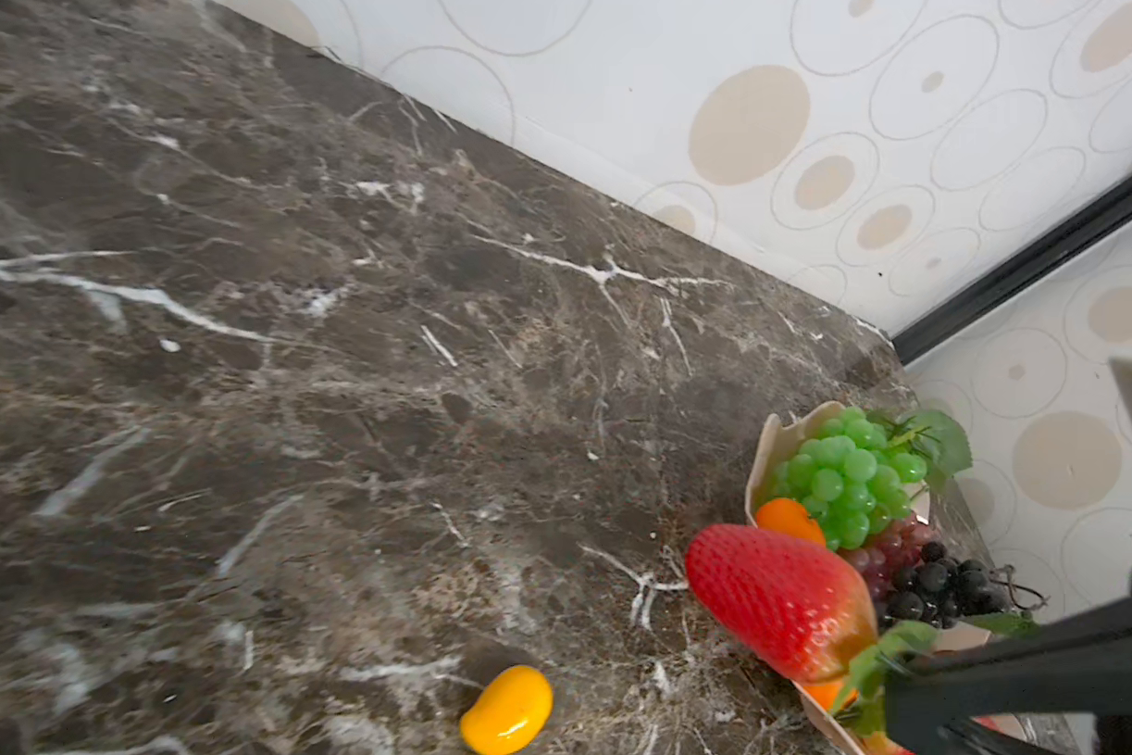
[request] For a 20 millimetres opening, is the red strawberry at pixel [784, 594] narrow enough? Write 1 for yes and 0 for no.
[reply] 0
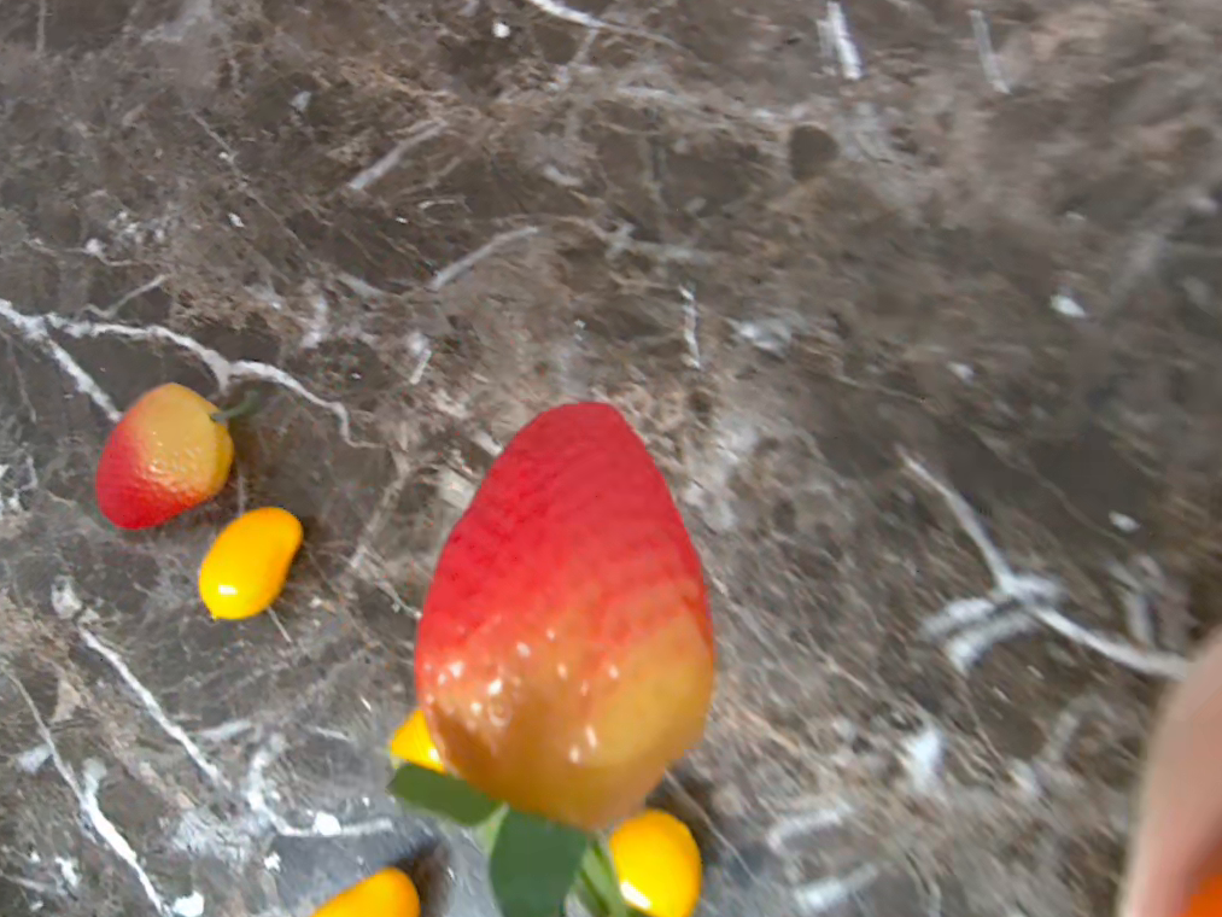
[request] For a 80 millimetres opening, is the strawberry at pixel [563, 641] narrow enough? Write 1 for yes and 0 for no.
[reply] 1
